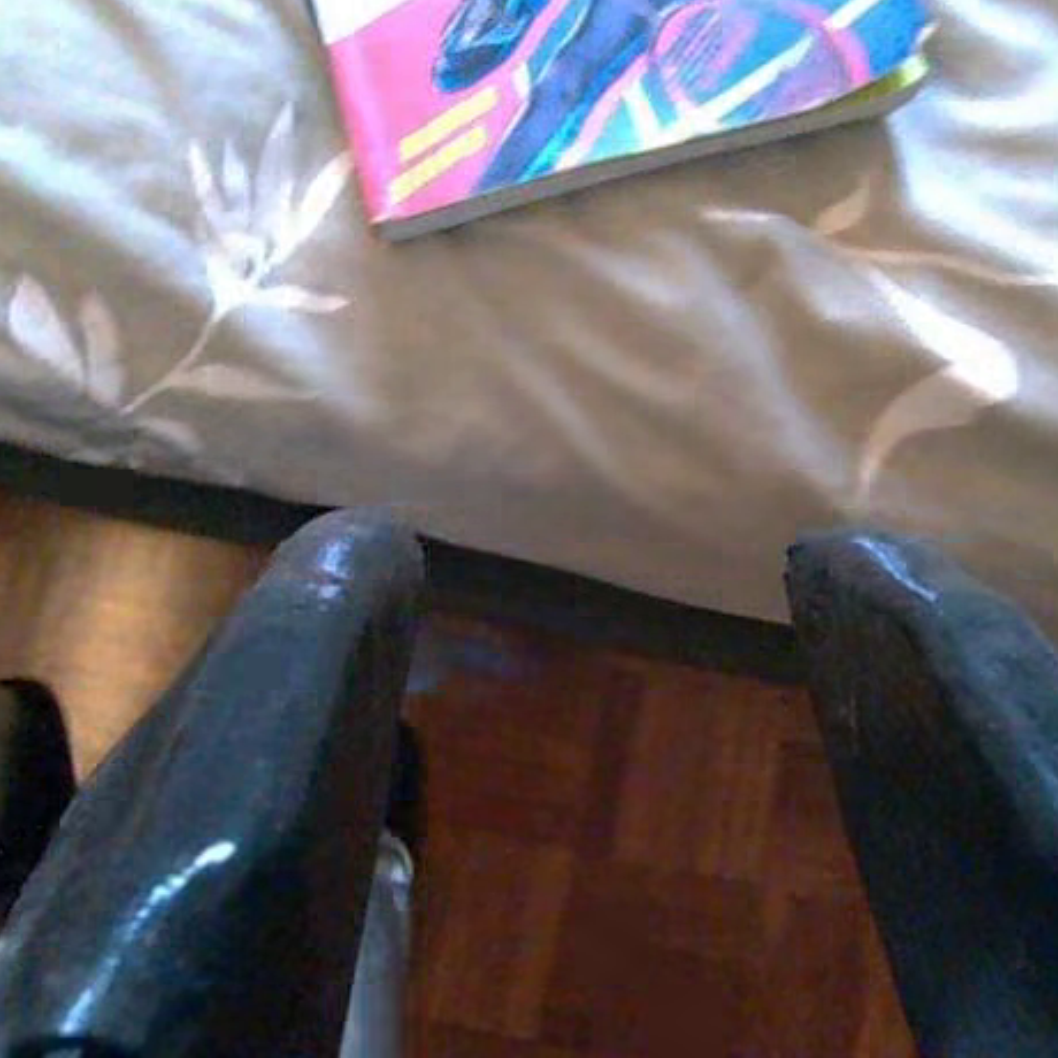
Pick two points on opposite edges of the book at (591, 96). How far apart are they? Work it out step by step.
Physical size ~ 14.6 cm
Opposite edges: (339, 96), (905, 96)
Apparent size = 905 - 339 = 566 px
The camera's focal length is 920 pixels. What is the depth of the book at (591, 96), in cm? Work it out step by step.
Distance = focal length * physical size / apparent size = 920 * 14.6 / 566 = 23.7 cm
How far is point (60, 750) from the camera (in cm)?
63.7
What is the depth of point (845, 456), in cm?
26.1
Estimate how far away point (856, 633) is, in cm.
8.5
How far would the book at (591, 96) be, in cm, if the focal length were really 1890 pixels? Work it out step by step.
Distance = focal length * physical size / apparent size = 1890 * 14.6 / 566 = 48.8 cm
